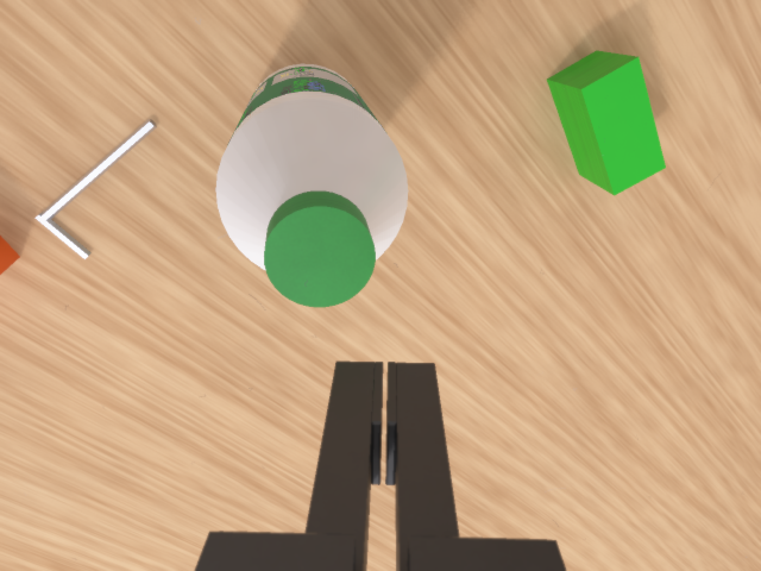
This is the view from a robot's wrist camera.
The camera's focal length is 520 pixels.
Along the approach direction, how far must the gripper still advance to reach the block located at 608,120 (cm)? 18.4
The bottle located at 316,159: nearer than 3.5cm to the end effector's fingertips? no
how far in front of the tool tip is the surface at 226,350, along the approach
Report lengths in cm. 20.2
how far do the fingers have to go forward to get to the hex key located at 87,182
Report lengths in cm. 17.9
